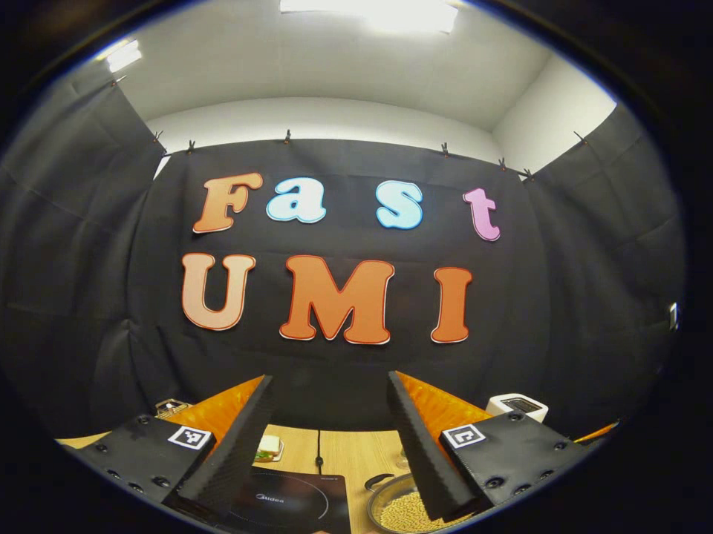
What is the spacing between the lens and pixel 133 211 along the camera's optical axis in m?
0.651

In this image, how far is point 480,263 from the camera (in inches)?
31.48

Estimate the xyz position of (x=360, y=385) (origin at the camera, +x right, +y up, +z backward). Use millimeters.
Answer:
(25, -436, -685)

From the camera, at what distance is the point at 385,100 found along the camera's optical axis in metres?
1.972

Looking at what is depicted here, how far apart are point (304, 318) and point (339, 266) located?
22.0 cm

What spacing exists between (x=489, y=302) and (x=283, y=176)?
955 millimetres

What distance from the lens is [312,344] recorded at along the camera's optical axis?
2.327ft

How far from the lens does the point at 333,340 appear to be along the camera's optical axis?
716 mm

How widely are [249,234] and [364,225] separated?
16.04 inches

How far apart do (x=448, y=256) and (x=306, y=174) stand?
0.642 metres

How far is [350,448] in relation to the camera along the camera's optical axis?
518 mm

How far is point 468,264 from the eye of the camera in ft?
2.612

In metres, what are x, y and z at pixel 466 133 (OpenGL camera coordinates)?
(1.368, 1.757, -2.156)

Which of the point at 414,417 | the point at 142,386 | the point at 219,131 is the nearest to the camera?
the point at 414,417

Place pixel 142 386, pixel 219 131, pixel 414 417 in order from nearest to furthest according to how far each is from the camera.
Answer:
1. pixel 414 417
2. pixel 142 386
3. pixel 219 131

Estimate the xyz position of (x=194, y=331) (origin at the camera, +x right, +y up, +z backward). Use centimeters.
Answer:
(-57.1, -26.5, -67.7)

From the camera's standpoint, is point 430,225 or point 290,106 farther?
point 290,106

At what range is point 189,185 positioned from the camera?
31.80 inches

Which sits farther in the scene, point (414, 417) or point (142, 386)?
point (142, 386)

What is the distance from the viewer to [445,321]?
0.741m

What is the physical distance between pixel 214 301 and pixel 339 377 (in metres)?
0.517

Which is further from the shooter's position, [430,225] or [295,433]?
[430,225]

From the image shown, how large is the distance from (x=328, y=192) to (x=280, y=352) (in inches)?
26.08
